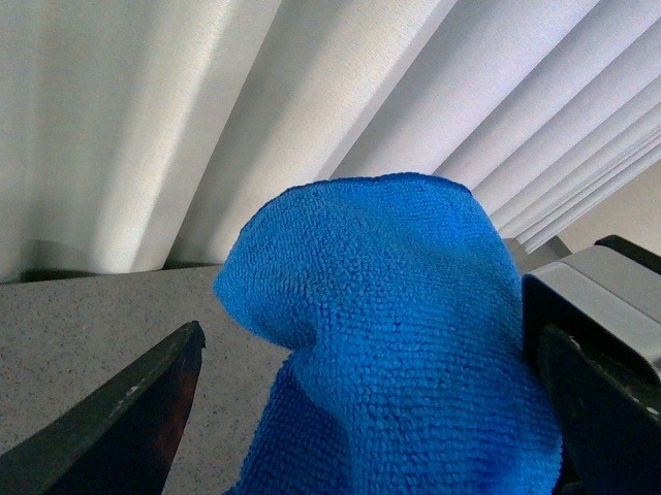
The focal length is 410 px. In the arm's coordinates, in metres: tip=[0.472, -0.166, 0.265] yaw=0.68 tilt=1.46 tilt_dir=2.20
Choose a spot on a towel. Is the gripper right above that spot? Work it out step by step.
Towel: pixel (392, 341)
Spot straight below the gripper: (365, 340)
Error right in the picture ~ 0.003 m
Error up in the picture ~ -0.005 m
Picture right, in the arm's axes = (cos(yaw), sin(yaw)) = (cos(0.68), sin(0.68)) = (0.778, 0.629)
Picture up, in the arm's axes = (-sin(yaw), cos(yaw)) = (-0.629, 0.778)
Move = error right * picture right + error up * picture up = 0.003 * (0.778, 0.629) + (-0.005) * (-0.629, 0.778) = (0.005, -0.002) m
Goal = tip + move = (0.472, -0.166) + (0.005, -0.002) = (0.477, -0.168) m
Distance to move = sqrt(0.005**2 + (-0.002)**2) = 0.005 m
Lined up (within 0.02 m)? 0.005 < 0.02, so yes
